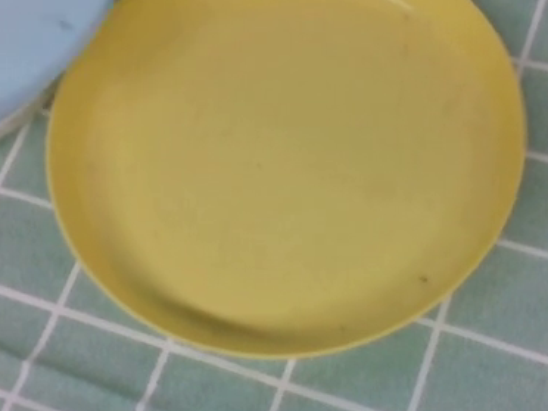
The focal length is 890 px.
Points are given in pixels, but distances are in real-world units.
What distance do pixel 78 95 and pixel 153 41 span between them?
43 mm

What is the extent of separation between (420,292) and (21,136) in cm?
18.8

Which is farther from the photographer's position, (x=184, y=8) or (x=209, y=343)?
(x=184, y=8)

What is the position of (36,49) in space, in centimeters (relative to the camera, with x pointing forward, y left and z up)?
(40.6, 10.7, 7.0)

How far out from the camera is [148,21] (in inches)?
15.87

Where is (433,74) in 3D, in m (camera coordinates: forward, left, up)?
(0.385, -0.068, 0.056)

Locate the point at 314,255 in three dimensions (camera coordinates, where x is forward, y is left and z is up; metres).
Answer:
(0.358, -0.016, -0.020)

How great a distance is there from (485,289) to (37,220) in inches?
7.40

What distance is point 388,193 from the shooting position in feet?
1.198

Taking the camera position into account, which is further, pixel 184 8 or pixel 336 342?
pixel 184 8

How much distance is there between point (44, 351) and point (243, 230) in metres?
0.094

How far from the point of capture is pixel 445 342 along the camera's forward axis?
34.2 cm

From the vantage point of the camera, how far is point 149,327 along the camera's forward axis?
1.168ft

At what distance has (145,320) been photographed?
0.337 m

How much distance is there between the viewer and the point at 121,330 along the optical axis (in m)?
0.356

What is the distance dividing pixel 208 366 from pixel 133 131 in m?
0.110

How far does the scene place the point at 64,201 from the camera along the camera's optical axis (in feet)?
1.198

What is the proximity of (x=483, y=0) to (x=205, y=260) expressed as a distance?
169 mm

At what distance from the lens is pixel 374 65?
39.0 cm

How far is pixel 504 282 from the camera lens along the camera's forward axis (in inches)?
13.74
